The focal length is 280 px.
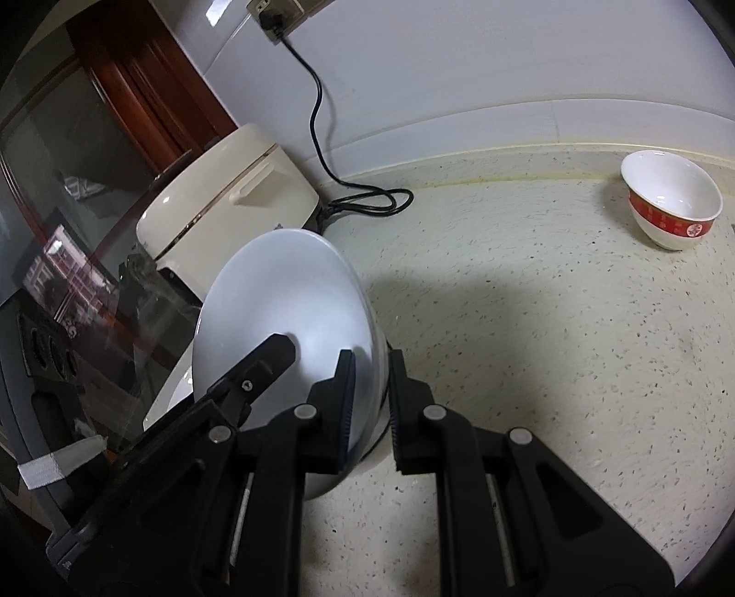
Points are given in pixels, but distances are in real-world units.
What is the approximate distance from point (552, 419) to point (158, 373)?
0.748 meters

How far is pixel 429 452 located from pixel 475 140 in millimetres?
344

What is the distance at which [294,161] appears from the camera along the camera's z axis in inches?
19.29

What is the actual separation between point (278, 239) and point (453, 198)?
26.1 centimetres

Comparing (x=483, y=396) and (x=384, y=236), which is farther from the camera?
(x=384, y=236)

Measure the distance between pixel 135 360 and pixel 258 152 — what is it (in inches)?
21.77

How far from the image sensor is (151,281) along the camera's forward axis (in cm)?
50.9

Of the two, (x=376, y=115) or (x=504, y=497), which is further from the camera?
(x=376, y=115)

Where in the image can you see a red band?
(664,220)

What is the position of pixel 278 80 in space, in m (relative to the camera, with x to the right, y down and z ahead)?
(-0.150, -0.342, 0.343)

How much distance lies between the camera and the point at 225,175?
11.84 inches

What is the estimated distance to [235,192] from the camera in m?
0.300

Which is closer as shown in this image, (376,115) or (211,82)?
(376,115)

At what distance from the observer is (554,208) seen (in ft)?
0.771

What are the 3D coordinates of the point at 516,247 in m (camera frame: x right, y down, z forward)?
(0.130, -0.041, 0.231)

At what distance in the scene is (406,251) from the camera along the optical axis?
1.010 ft

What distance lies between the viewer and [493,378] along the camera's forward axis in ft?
0.560

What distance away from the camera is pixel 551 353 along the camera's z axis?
15.9 cm
